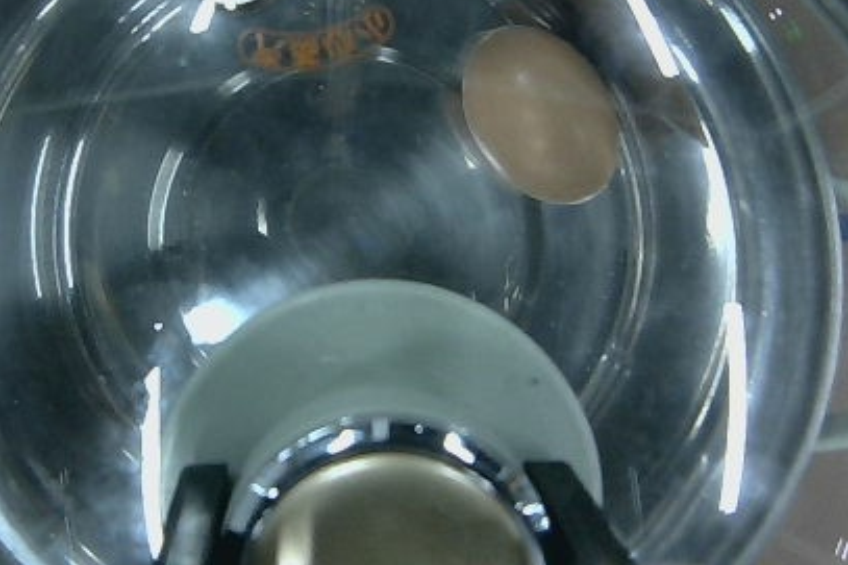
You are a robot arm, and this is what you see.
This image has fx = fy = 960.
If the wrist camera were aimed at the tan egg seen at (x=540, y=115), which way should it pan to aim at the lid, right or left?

Left

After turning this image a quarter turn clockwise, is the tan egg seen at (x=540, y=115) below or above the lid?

Below

